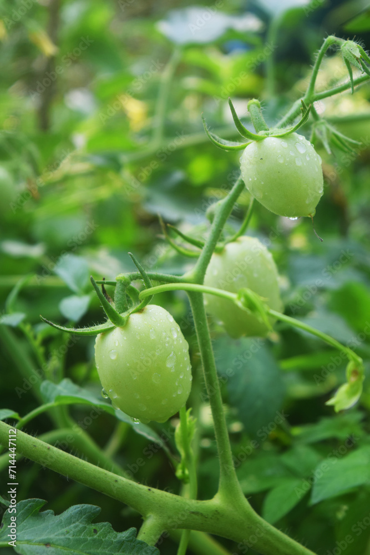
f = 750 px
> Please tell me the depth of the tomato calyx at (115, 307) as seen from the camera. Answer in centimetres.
30.0 cm
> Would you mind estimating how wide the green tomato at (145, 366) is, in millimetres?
36 mm
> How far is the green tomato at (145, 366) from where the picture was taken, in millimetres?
294 mm
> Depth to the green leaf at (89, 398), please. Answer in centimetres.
34.3 cm
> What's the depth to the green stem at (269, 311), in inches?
11.8 in
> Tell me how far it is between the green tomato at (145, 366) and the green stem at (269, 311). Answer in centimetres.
5.4 cm
